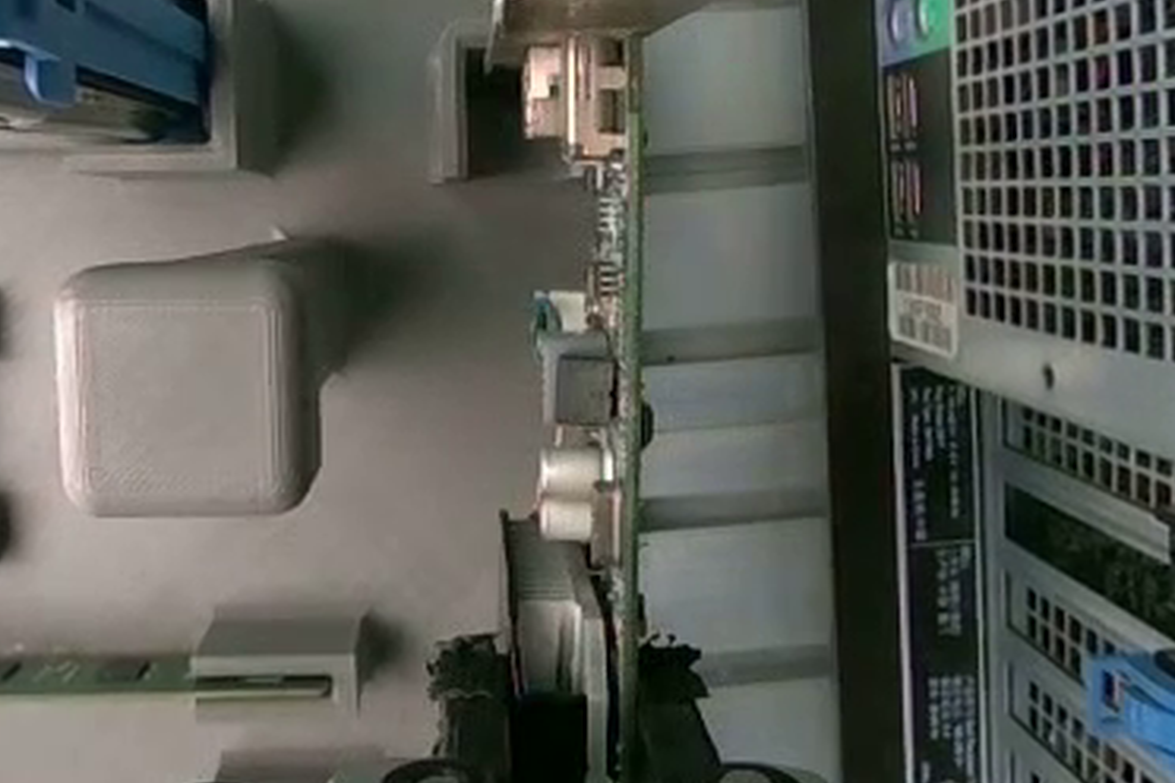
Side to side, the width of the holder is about 29 mm.
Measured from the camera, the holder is 141 mm away.
